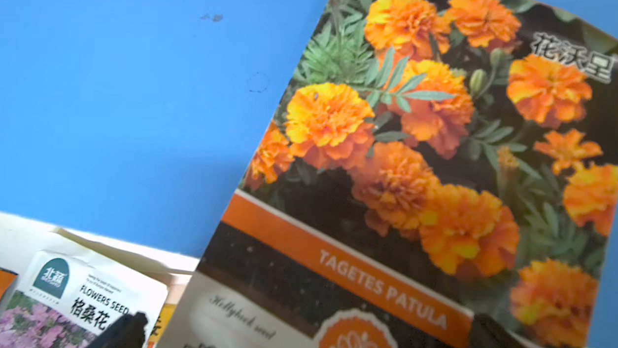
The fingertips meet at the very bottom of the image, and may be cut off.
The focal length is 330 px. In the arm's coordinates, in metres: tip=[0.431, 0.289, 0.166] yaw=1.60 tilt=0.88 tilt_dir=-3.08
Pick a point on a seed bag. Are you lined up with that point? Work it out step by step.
Seed bag: pixel (441, 157)
Going straight down, the gripper lands at: (303, 330)
Error right in the image ≈ 0.047 m
Error up in the image ≈ 0.049 m
Image right, in the arm's axes = (cos(yaw), sin(yaw)) = (cos(1.60), sin(1.60)) = (-0.029, 1.000)
Image up, in the arm's axes = (-sin(yaw), cos(yaw)) = (-1.000, -0.029)
Move = error right × image right + error up × image up = 0.047 × (-0.029, 1.000) + 0.049 × (-1.000, -0.029) = (-0.050, 0.046) m
Goal = tip + move = (0.431, 0.289) + (-0.050, 0.046) = (0.381, 0.335) m
Length of the move = √((-0.050)² + 0.046²) = 0.068 m
Lined up (within 0.02 m)? 0.068 ≥ 0.02, so no
